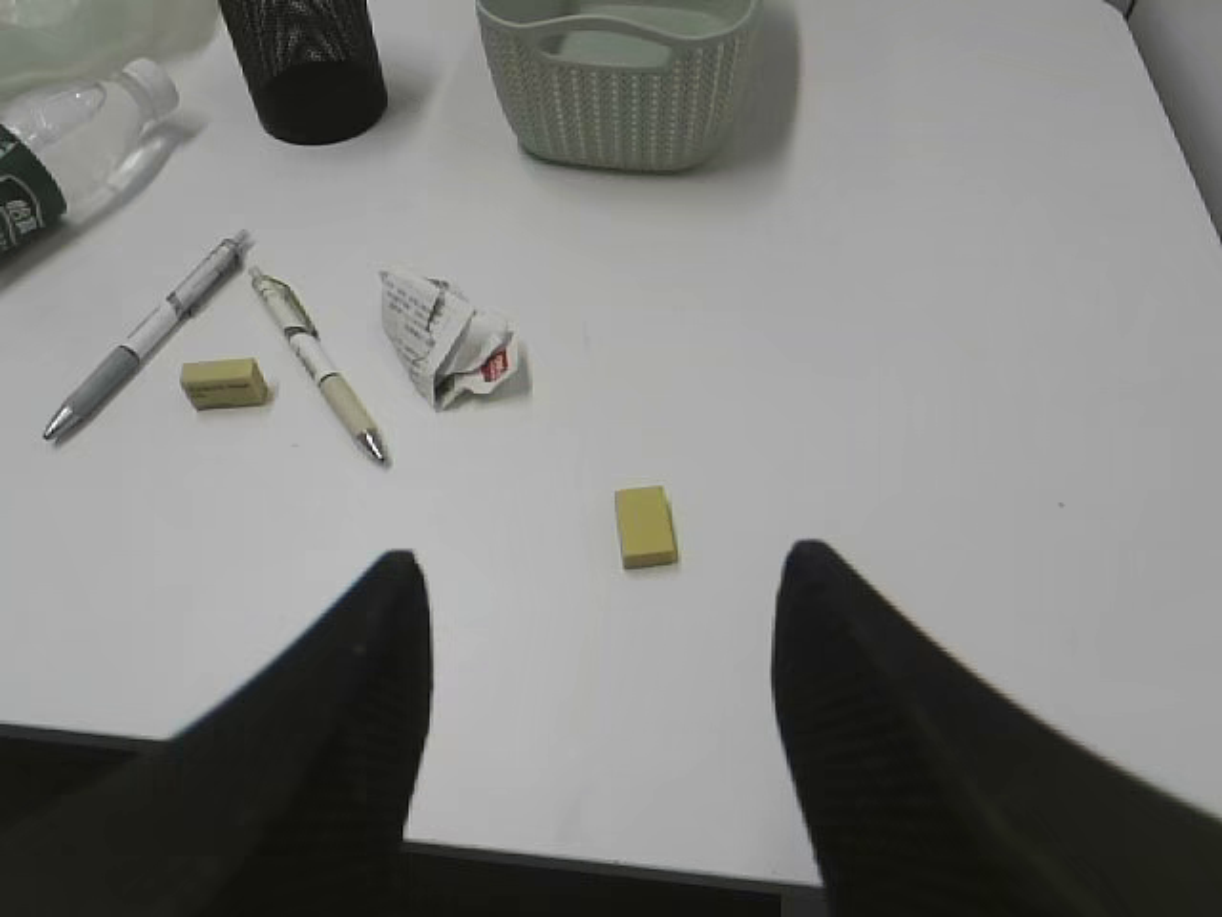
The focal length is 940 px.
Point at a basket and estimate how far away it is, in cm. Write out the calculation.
Pixel: (631, 85)
Edges: (495, 85), (743, 85)
Apparent size = 743 - 495 = 248 px
Real size ≈ 13.3 cm
Distance = focal length · real size / apparent size = 940 · 13.3 / 248 = 50.4 cm
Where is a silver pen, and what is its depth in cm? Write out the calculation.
Pixel: (111, 373)
Edges: (47, 438), (247, 238)
Apparent size = √((247 - 47)² + (438 - 238)²) = 283 px
Real size ≈ 14.2 cm
Distance = focal length · real size / apparent size = 940 · 14.2 / 283 = 47.2 cm
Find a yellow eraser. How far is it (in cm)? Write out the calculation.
Pixel: (642, 511)
Edges: (640, 487), (651, 565)
Apparent size = √((651 - 640)² + (565 - 487)²) = 79 px
Real size ≈ 3.3 cm
Distance = focal length · real size / apparent size = 940 · 3.3 / 79 = 39.3 cm
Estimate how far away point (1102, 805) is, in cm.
6.7
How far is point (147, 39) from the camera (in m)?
0.621
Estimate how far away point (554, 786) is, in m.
0.327
